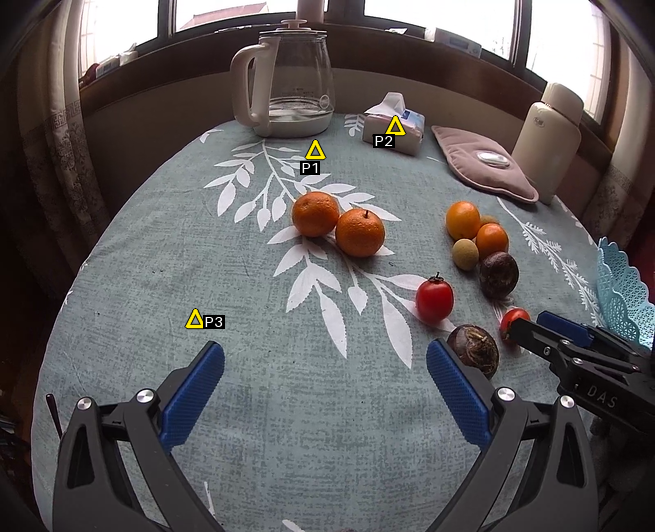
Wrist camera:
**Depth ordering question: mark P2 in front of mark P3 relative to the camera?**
no

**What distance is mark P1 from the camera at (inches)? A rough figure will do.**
13 inches

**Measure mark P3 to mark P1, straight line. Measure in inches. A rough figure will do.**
11 inches

